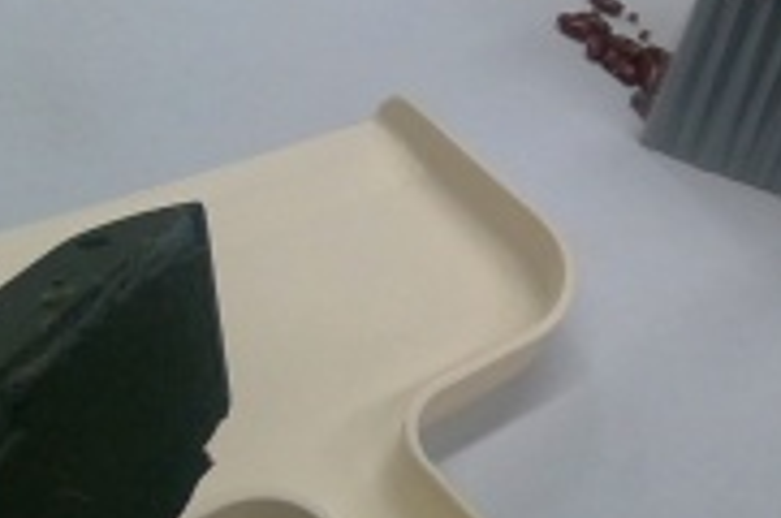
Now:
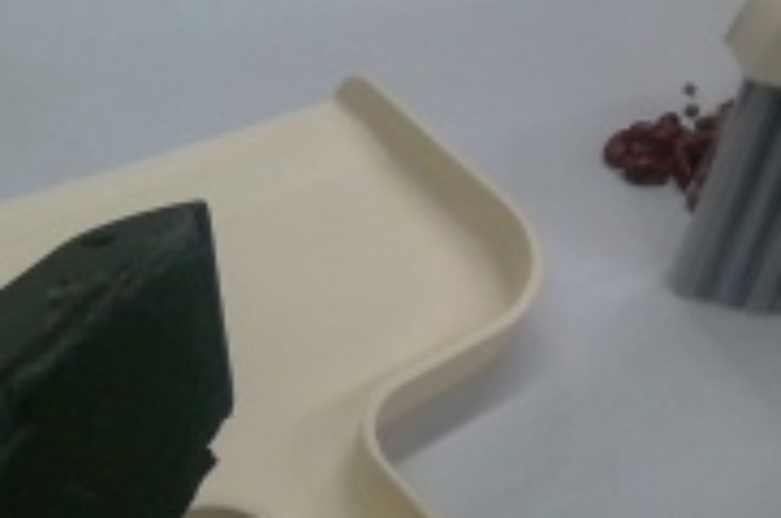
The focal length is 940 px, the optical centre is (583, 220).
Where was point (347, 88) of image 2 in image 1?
[388, 108]
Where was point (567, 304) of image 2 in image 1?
[599, 315]
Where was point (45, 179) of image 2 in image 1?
[105, 191]
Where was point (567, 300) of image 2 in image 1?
[599, 311]
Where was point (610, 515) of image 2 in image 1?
[641, 517]
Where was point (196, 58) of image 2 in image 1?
[245, 78]
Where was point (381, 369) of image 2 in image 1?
[422, 374]
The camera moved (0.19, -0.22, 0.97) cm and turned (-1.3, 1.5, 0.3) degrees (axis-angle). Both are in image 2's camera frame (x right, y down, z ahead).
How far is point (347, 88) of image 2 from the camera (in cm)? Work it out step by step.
In image 1: (388, 108)
Lens distortion: small
With the camera's turn undone = (388, 108) rotated by (1.3, -1.5, -0.3) degrees = (361, 87)
Shift in x = 361 - 347 = 14 px
Pixels from centre = 361 - 583 = -222 px
Depth = (focal length * move right - pixels from centre * move ahead) / shift = (940 * 0.19 - (-222) * 0.97) / 14 = (178.6 - (-215.34)) / 14 = 393.94 / 14 = 28.1 cm
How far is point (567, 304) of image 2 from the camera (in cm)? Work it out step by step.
In image 1: (599, 315)
Lens distortion: small
With the camera's turn undone = (599, 315) rotated by (1.3, -1.5, -0.3) degrees = (575, 293)
Shift in y = 293 - 304 = -11 px
Pixels from centre = 293 - 220 = 73 px
Depth = (focal length * move down - pixels from centre * move ahead) / shift = (940 * (-0.22) - 73 * 0.97) / (-11) = (-206.8 - 70.81) / (-11) = -277.61 / (-11) = 25.2 cm
